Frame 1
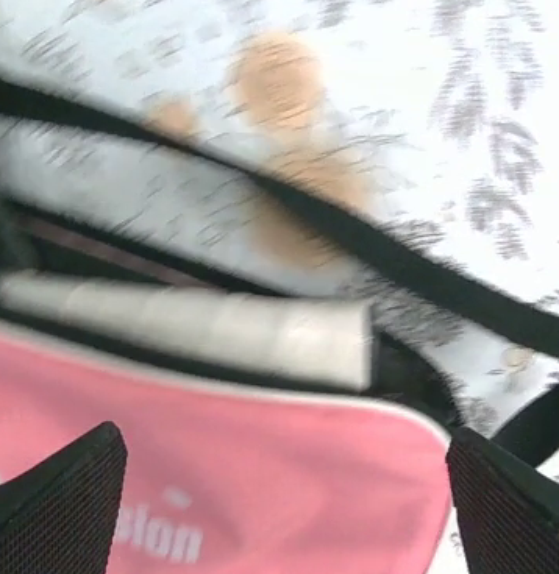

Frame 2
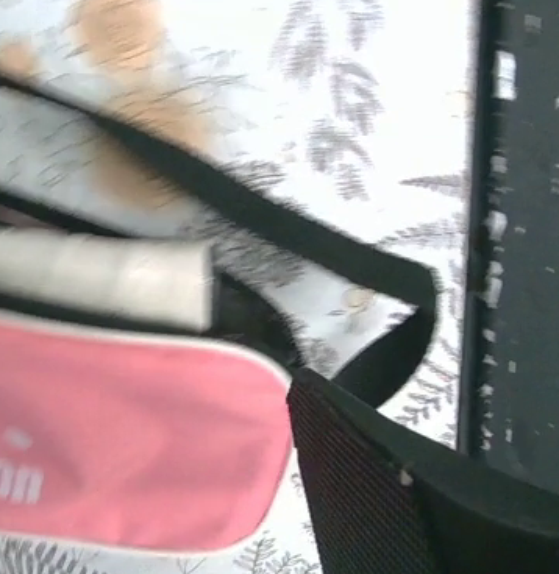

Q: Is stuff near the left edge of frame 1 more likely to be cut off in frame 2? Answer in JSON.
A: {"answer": "yes"}
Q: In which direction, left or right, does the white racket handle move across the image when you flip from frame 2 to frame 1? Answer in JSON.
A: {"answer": "right"}
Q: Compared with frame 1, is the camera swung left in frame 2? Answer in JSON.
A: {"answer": "no"}
